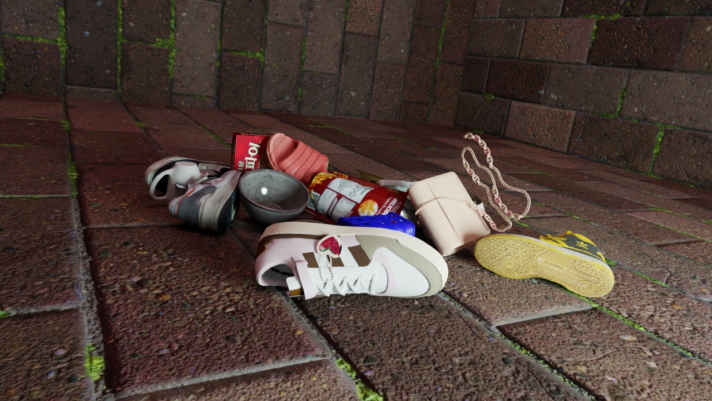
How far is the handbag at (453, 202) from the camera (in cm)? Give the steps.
Opposite edges: (443, 256), (523, 189)
Real span parallel to the image plane ≈ 20.0 cm
Apparent span = √((523 − 443)² + (256 − 189)²) = 104 px
Focal length ≈ 510 px
Depth = focal length × real span / apparent span = 510 × 20.0 / 104 = 98.1 cm
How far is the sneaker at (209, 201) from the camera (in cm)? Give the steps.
Opposite edges: (168, 204), (237, 203)
Real span parallel to the image plane ≈ 13.9 cm
Apparent span = √((237 − 168)² + (204 − 203)²) = 69 px
Depth = focal length × real span / apparent span = 510 × 13.9 / 69 = 102.7 cm
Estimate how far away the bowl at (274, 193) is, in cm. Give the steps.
Opposite edges: (239, 197), (309, 197)
Real span parallel to the image plane ≈ 14.3 cm
Apparent span = 309 − 239 = 70 px
Depth = focal length × real span / apparent span = 510 × 14.3 / 70 = 104.2 cm
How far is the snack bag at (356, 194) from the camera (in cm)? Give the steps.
Opposite edges: (307, 187), (400, 212)
Real span parallel to the image plane ≈ 19.5 cm
Apparent span = √((400 − 307)² + (212 − 187)²) = 96 px
Depth = focal length × real span / apparent span = 510 × 19.5 / 96 = 103.6 cm
